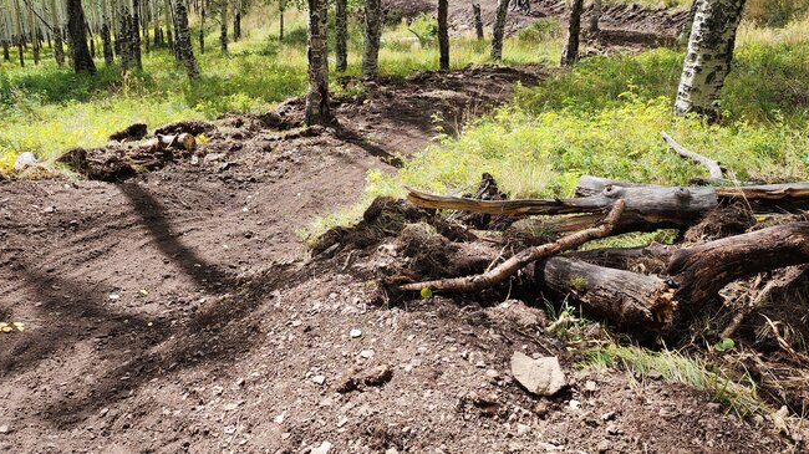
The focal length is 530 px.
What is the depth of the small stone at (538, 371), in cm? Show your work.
Opposite edges: (510, 374), (565, 374)
Real size ≈ 27.4 cm
Size in the image = 565 - 510 = 55 px
Distance = focal length × real size / size in the image = 530 × 27.4 / 55 = 264.0 cm
